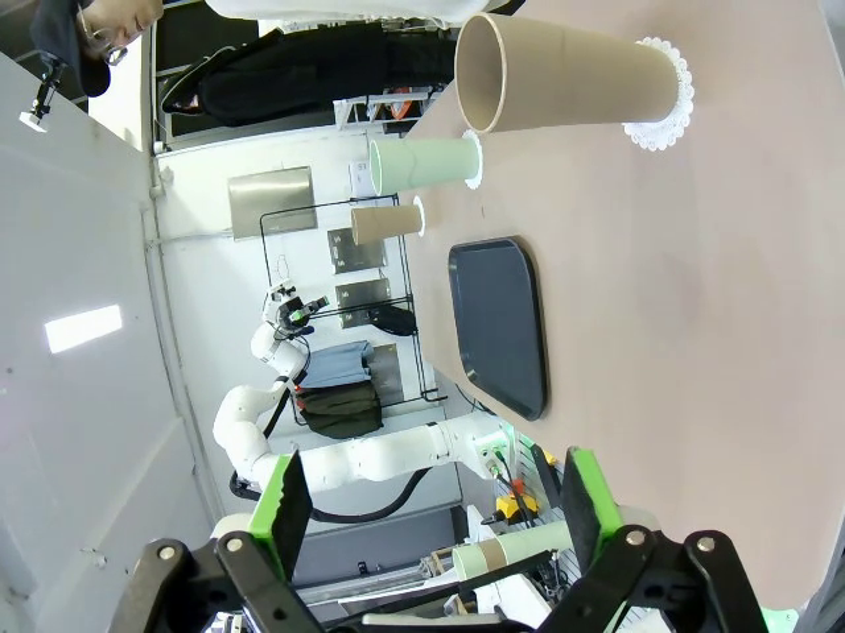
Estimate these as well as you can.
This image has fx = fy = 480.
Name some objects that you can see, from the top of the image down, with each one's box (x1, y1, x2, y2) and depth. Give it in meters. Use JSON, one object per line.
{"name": "large tan cup", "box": [456, 13, 679, 133], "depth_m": 0.255}
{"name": "white lace doily", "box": [623, 37, 694, 152], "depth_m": 0.337}
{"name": "light green cup", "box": [370, 138, 481, 195], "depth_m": 0.667}
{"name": "black clothes rack", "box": [259, 195, 448, 406], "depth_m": 4.849}
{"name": "large tan cup", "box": [351, 204, 422, 244], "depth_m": 1.064}
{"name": "black tray", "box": [449, 239, 547, 421], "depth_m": 0.752}
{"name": "blue garment", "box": [300, 340, 374, 389], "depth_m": 4.443}
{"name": "dark green garment", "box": [297, 381, 383, 439], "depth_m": 4.253}
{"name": "light green cup", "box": [452, 521, 573, 580], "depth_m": 0.885}

